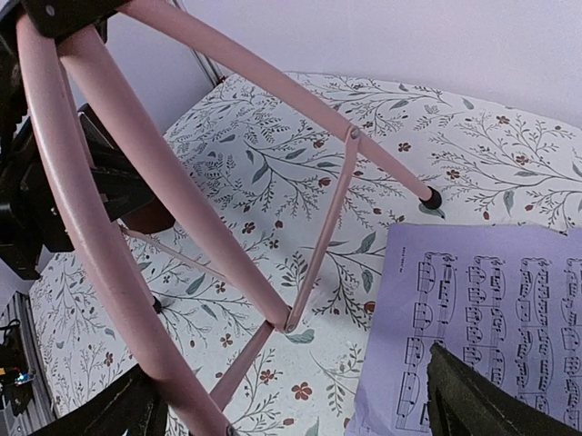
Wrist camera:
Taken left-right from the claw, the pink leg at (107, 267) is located 5 centimeters left.
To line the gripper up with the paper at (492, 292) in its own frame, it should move 17 centimeters right and 7 centimeters down.
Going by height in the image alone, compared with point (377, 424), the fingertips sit higher.
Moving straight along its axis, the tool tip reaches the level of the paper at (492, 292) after 11 centimeters.
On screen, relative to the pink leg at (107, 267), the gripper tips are lower.
